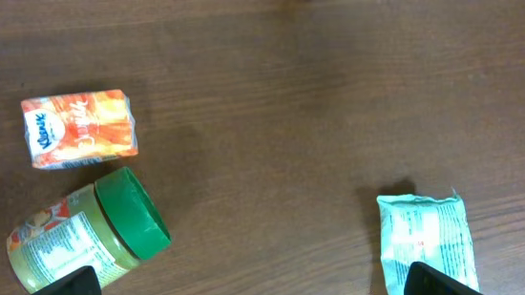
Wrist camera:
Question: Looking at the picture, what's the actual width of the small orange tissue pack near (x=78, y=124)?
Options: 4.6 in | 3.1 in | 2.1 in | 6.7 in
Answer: 2.1 in

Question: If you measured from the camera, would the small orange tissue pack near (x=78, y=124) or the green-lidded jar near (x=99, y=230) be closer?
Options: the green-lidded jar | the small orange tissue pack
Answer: the green-lidded jar

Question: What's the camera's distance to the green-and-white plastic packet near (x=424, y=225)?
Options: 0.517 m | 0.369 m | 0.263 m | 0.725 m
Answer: 0.263 m

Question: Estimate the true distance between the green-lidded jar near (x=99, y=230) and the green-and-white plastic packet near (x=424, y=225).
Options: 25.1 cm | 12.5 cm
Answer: 25.1 cm

